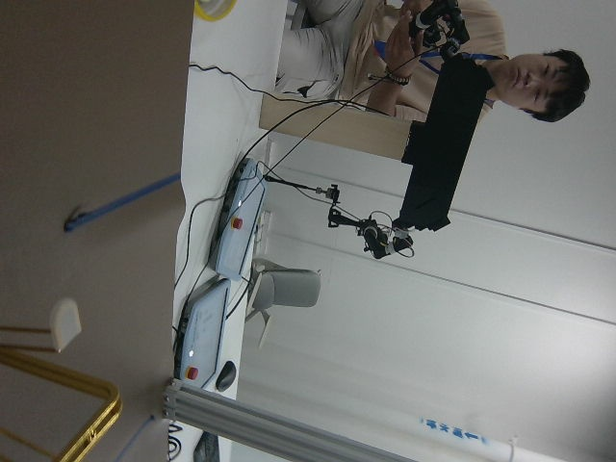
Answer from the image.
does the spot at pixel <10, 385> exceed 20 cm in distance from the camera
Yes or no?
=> yes
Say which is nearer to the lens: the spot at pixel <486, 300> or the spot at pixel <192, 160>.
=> the spot at pixel <192, 160>
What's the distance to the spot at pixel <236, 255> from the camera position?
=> 120.1 cm
